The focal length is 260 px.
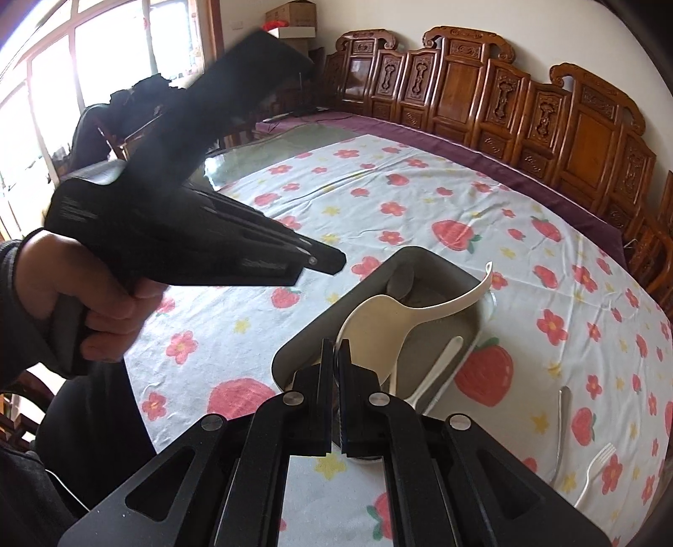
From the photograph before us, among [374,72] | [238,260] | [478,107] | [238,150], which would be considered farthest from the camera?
[374,72]

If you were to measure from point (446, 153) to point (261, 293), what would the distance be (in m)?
1.002

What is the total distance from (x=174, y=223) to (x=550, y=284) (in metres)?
0.449

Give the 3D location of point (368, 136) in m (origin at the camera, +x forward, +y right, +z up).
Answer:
(0.718, 0.104, 0.462)

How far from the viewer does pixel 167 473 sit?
1.72 inches

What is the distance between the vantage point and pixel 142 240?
0.070 metres

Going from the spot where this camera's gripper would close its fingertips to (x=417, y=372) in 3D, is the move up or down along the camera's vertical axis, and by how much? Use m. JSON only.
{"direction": "down", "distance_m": 0.051}

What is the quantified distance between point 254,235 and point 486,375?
255 millimetres

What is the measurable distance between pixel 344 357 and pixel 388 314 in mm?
53

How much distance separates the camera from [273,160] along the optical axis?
61.8 cm

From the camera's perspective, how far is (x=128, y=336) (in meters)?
0.110

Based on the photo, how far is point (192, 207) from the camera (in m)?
0.080

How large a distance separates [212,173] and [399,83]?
1.223 metres

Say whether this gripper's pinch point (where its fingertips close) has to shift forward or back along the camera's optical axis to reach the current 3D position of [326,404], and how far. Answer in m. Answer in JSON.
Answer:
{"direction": "back", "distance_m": 0.049}

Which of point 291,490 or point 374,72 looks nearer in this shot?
point 291,490

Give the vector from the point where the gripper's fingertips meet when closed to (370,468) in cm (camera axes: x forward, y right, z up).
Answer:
(5.1, 2.9, -12.1)

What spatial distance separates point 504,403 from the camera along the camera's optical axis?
0.662 ft

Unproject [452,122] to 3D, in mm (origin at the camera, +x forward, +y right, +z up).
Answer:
(1029, 595, 819)

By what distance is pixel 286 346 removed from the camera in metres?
0.205

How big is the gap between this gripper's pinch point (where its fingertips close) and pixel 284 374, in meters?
0.104

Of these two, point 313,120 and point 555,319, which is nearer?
point 555,319

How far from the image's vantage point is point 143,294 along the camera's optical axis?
0.106m

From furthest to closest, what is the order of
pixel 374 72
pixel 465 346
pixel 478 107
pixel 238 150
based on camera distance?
pixel 374 72
pixel 478 107
pixel 238 150
pixel 465 346

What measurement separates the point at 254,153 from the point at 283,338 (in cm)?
62.6

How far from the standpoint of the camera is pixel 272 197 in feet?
1.550

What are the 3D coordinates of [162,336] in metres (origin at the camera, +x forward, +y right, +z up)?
(0.273, -0.220, -0.067)

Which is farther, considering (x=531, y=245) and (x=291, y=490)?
(x=531, y=245)
